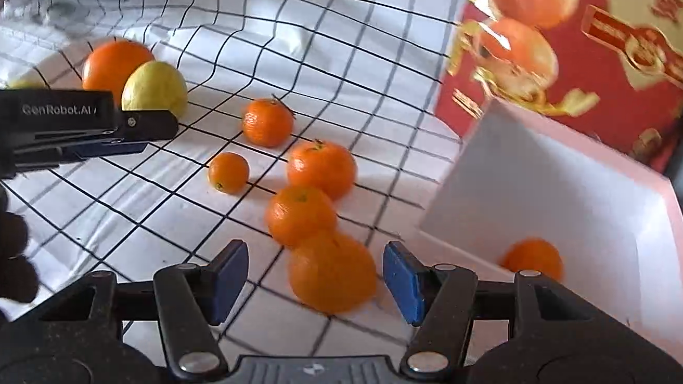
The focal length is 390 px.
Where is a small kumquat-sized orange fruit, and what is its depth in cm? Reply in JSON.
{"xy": [229, 172], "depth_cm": 27.5}
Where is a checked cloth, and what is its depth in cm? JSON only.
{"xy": [227, 25], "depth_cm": 46.1}
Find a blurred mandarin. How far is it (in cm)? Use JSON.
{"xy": [333, 270], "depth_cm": 19.3}
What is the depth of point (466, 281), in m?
0.085
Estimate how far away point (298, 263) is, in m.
0.200
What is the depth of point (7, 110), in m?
0.115
